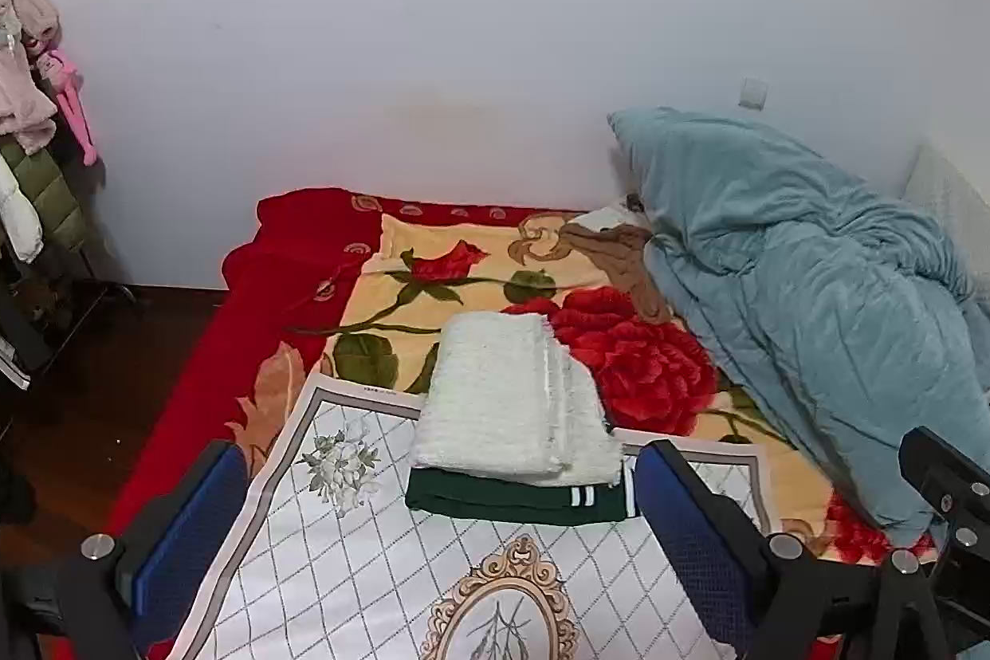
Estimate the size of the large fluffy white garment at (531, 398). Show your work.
Physical size: about 25.2 cm
Edge pixels: (430, 383), (601, 409)
Size in the image = sqrt((601 - 430)^2 + (409 - 383)^2) = 173 px
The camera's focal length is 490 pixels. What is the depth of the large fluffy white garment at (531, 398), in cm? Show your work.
Distance from the camera = focal length * physical size / size in the image = 490 * 25.2 / 173 = 71.4 cm
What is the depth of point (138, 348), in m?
1.544
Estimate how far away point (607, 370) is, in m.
0.869
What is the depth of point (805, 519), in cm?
58.5
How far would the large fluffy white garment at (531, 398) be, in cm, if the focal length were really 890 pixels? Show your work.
Distance from the camera = focal length * physical size / size in the image = 890 * 25.2 / 173 = 129.6 cm
